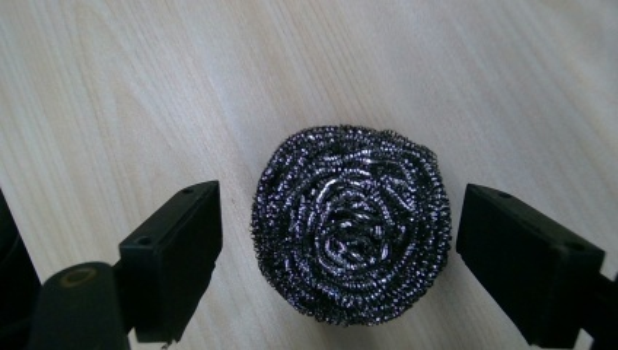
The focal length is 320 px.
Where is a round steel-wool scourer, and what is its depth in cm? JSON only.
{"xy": [350, 218], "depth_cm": 8.2}
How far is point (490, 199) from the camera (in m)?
0.080
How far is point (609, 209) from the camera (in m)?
0.109
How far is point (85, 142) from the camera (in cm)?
13.3
